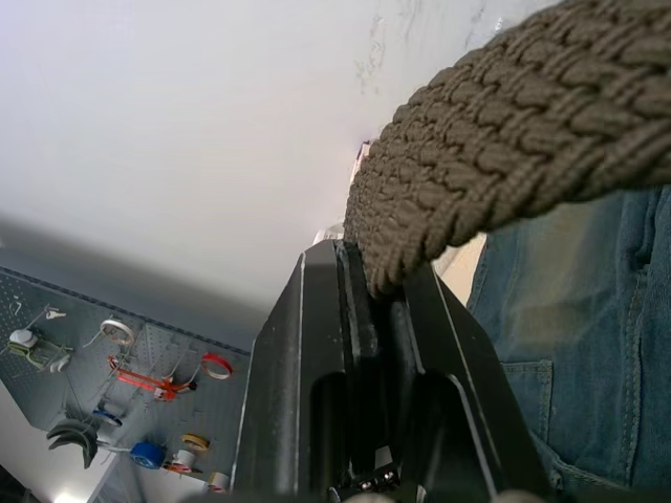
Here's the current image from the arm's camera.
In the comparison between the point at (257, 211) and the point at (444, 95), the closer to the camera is the point at (444, 95).
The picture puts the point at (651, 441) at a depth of 222 millimeters.
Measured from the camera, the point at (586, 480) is 254 millimeters away.
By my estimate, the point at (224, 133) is 813 millimeters from the camera.
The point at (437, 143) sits 68 millimeters from the camera.
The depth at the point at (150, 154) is 881 millimeters.
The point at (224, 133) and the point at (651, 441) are 781 millimeters apart.
